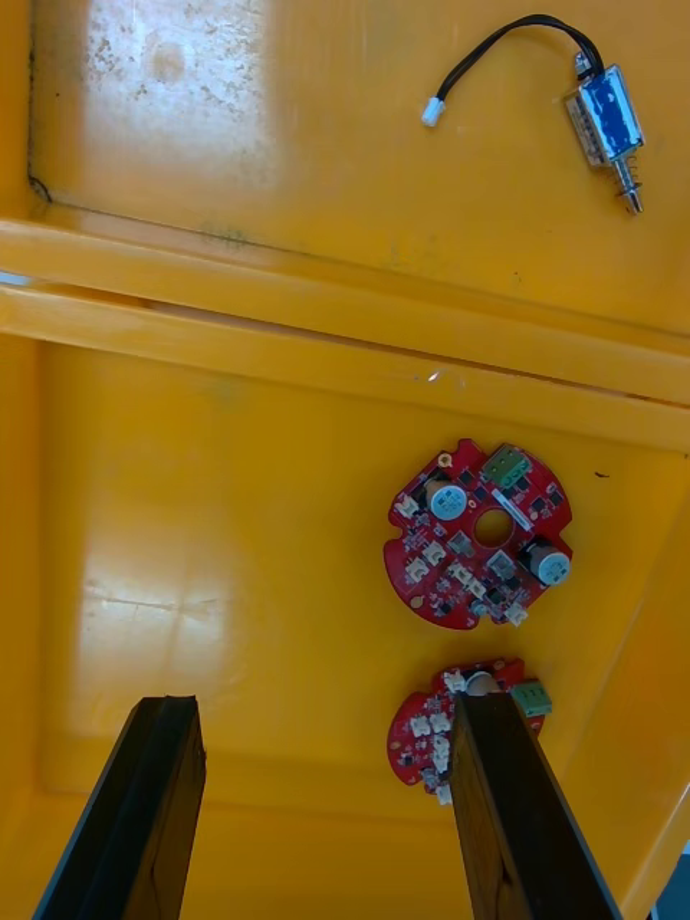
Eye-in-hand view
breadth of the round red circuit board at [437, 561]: 0.091 meters.
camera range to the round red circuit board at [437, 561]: 0.260 meters.
